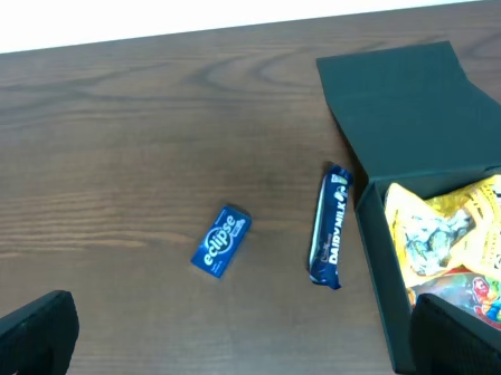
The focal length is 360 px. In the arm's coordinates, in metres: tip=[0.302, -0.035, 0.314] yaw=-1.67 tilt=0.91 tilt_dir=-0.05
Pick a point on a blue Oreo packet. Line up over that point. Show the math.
Blue Oreo packet: pixel (220, 242)
Going straight down, the gripper lands at: (258, 347)
Error right in the picture ≈ -0.040 m
Error up in the picture ≈ 0.110 m
Picture right, in the arm's axes = (cos(yaw), sin(yaw)) = (cos(-1.67), sin(-1.67)) = (-0.099, -0.995)
Picture up, in the arm's axes = (-sin(yaw), cos(yaw)) = (0.995, -0.099)
Move = error right × picture right + error up × picture up = -0.040 × (-0.099, -0.995) + 0.110 × (0.995, -0.099) = (0.113, 0.029) m
New position = tip + move = (0.302, -0.035) + (0.113, 0.029) = (0.415, -0.006) m
Distance to move = √(0.113² + 0.029²) = 0.117 m
Lined up to begin with (within 0.02 m)? 0.117 ≥ 0.02, so no
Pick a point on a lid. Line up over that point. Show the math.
Lid: pixel (424, 125)
Going straight down, the gripper lands at: (258, 347)
Error right in the picture ≈ 0.208 m
Error up in the picture ≈ 0.247 m
Picture right, in the arm's axes = (cos(yaw), sin(yaw)) = (cos(-1.67), sin(-1.67)) = (-0.099, -0.995)
Picture up, in the arm's axes = (-sin(yaw), cos(yaw)) = (0.995, -0.099)
Move = error right × picture right + error up × picture up = 0.208 × (-0.099, -0.995) + 0.247 × (0.995, -0.099) = (0.225, -0.231) m
New position = tip + move = (0.302, -0.035) + (0.225, -0.231) = (0.527, -0.266) m
Distance to move = √(0.225² + (-0.231)²) = 0.322 m
Lined up to begin with (within 0.02 m)? 0.322 ≥ 0.02, so no
